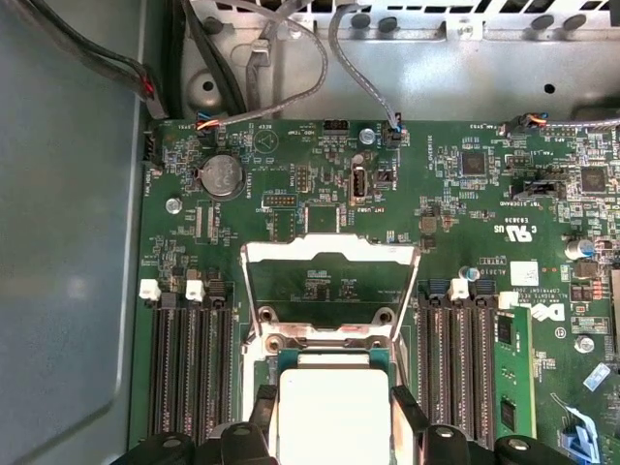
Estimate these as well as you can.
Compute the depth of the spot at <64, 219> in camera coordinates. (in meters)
The camera is 0.135 metres from the spot at <64, 219>.
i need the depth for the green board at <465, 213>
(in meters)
Estimated at 0.185 metres.
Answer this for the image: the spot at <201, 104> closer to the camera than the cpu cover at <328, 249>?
No.
